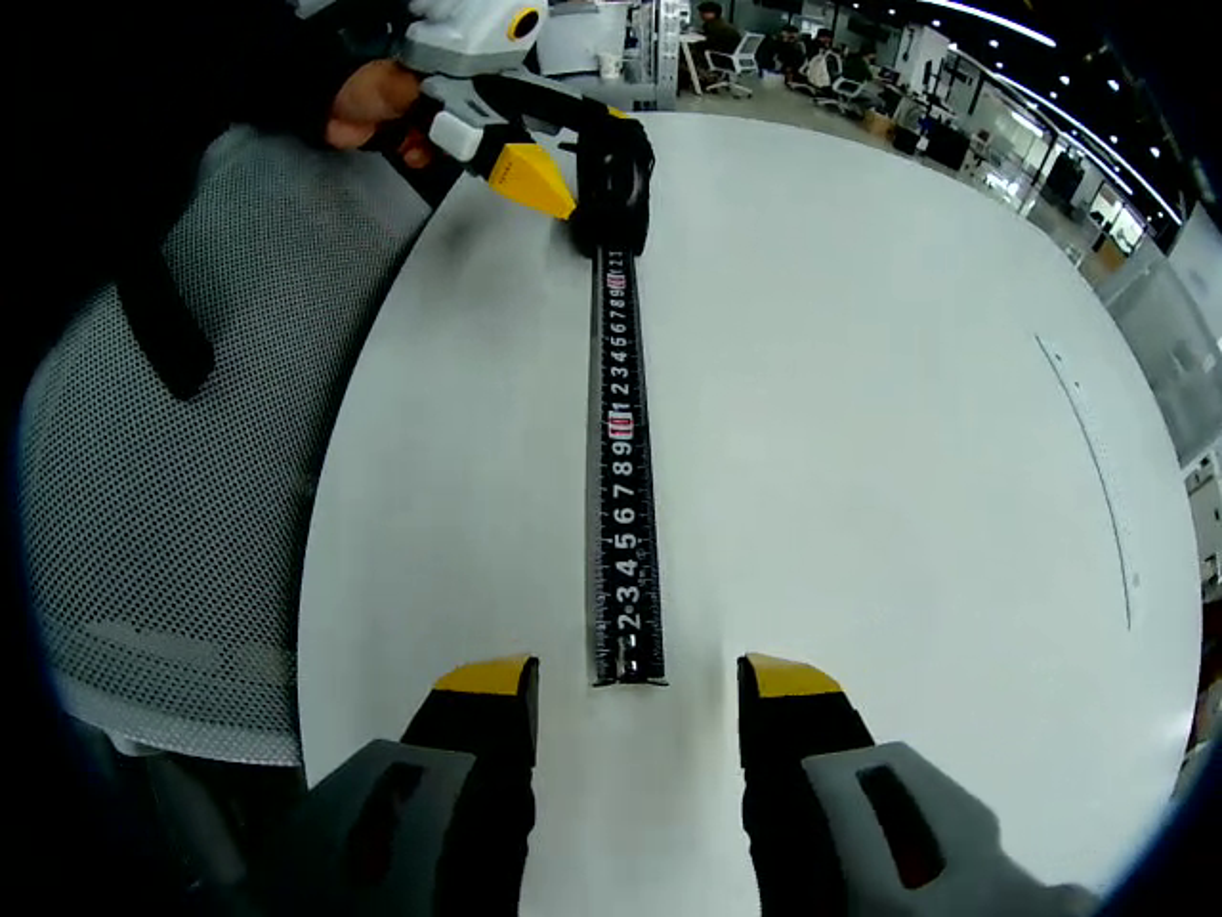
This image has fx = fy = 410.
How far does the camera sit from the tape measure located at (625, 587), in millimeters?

Approximately 137mm.

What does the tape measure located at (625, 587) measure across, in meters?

About 0.022m across.

